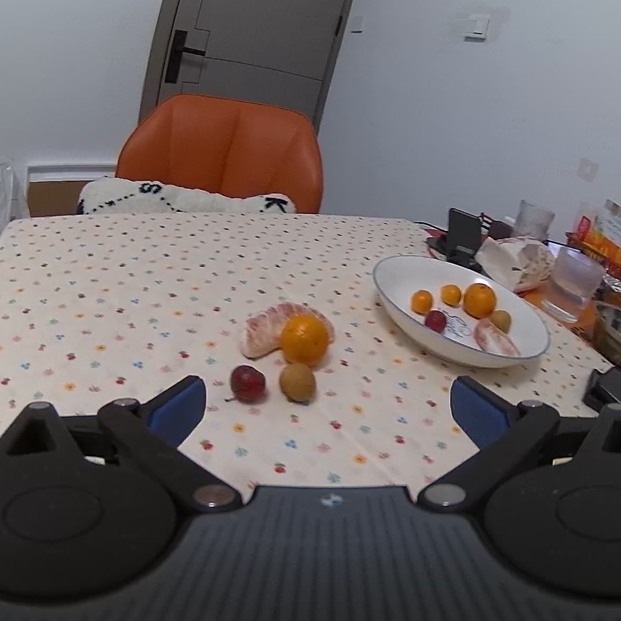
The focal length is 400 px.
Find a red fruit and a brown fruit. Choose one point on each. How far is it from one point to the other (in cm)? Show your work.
Red fruit: pixel (248, 383), depth ≈ 24.7 cm
Brown fruit: pixel (297, 381), depth ≈ 26.1 cm
Gap in the image plane ≈ 3.1 cm
Depth gap = 26.1 - 24.7 = 1.4 cm
Distance = sqrt(gap in the image plane^2 + depth gap^2) = sqrt(3.1^2 + 1.4^2) = 3.4 cm
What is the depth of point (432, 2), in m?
1.190
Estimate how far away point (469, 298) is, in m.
0.438
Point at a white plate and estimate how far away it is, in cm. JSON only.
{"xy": [398, 272], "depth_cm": 44.8}
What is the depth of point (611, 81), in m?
0.737
